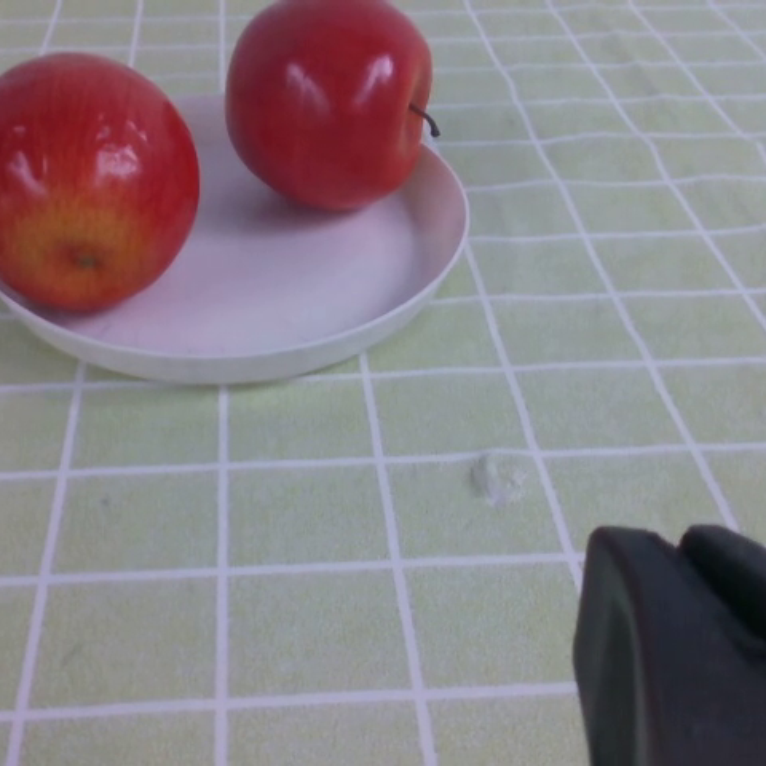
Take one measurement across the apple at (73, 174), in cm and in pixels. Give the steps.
Physical size: about 8.2 cm
Opposite edges: (21, 62), (131, 296)
Size in the image = sqrt((131 - 21)^2 + (296 - 62)^2) = 259 px
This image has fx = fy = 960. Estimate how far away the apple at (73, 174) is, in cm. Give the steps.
Distance from the camera = focal length * physical size / size in the image = 960 * 8.2 / 259 = 30.4 cm
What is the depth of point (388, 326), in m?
0.33
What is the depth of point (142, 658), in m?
0.25
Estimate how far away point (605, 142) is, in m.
0.45
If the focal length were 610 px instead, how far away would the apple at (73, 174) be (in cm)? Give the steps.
Distance from the camera = focal length * physical size / size in the image = 610 * 8.2 / 259 = 19.3 cm
